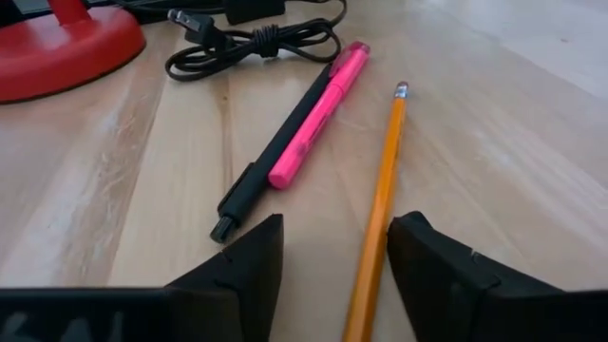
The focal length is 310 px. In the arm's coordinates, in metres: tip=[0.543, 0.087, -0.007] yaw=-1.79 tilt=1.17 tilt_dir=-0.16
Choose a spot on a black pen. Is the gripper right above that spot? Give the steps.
Black pen: pixel (276, 153)
Spot straight below the gripper: (335, 233)
Gap right in the picture ≈ -0.023 m
Gap up in the picture ≈ 0.039 m
Picture right, in the arm's axes = (cos(yaw), sin(yaw)) = (cos(-1.79), sin(-1.79)) = (-0.217, -0.976)
Picture up, in the arm's axes = (-sin(yaw), cos(yaw)) = (0.976, -0.217)
Move = gap right × picture right + gap up × picture up = -0.023 × (-0.217, -0.976) + 0.039 × (0.976, -0.217) = (0.043, 0.014) m
Target = tip + move = (0.543, 0.087) + (0.043, 0.014) = (0.586, 0.101) m
Distance to move = √(0.043² + 0.014²) = 0.045 m
Lined up (within 0.02 m)? 0.045 ≥ 0.02, so no
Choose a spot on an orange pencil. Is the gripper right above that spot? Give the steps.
Orange pencil: pixel (380, 209)
Spot straight below the gripper: (335, 233)
Gap right in the picture ≈ 0.017 m
Gap up in the picture ≈ 0.007 m
Picture right, in the arm's axes = (cos(yaw), sin(yaw)) = (cos(-1.79), sin(-1.79)) = (-0.217, -0.976)
Picture up, in the arm's axes = (-sin(yaw), cos(yaw)) = (0.976, -0.217)
Move = gap right × picture right + gap up × picture up = 0.017 × (-0.217, -0.976) + 0.007 × (0.976, -0.217) = (0.003, -0.018) m
Target = tip + move = (0.543, 0.087) + (0.003, -0.018) = (0.546, 0.069) m
Distance to move = √(0.003² + (-0.018)²) = 0.018 m
Lined up (within 0.02 m)? 0.018 < 0.02, so yes
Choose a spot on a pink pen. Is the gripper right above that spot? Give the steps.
Pink pen: pixel (318, 114)
Spot straight below the gripper: (335, 233)
Gap right in the picture ≈ -0.005 m
Gap up in the picture ≈ 0.067 m
Picture right, in the arm's axes = (cos(yaw), sin(yaw)) = (cos(-1.79), sin(-1.79)) = (-0.217, -0.976)
Picture up, in the arm's axes = (-sin(yaw), cos(yaw)) = (0.976, -0.217)
Move = gap right × picture right + gap up × picture up = -0.005 × (-0.217, -0.976) + 0.067 × (0.976, -0.217) = (0.066, -0.010) m
Target = tip + move = (0.543, 0.087) + (0.066, -0.010) = (0.609, 0.077) m
Distance to move = √(0.066² + (-0.010)²) = 0.067 m
Lined up (within 0.02 m)? 0.067 ≥ 0.02, so no
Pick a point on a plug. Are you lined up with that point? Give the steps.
Plug: pixel (198, 28)
Spot straight below the gripper: (335, 233)
Gap right in the picture ≈ -0.079 m
Gap up in the picture ≈ 0.141 m
Picture right, in the arm's axes = (cos(yaw), sin(yaw)) = (cos(-1.79), sin(-1.79)) = (-0.217, -0.976)
Picture up, in the arm's axes = (-sin(yaw), cos(yaw)) = (0.976, -0.217)
Move = gap right × picture right + gap up × picture up = -0.079 × (-0.217, -0.976) + 0.141 × (0.976, -0.217) = (0.155, 0.047) m
Target = tip + move = (0.543, 0.087) + (0.155, 0.047) = (0.698, 0.134) m
Distance to move = √(0.155² + 0.047²) = 0.162 m
Lined up (within 0.02 m)? 0.162 ≥ 0.02, so no
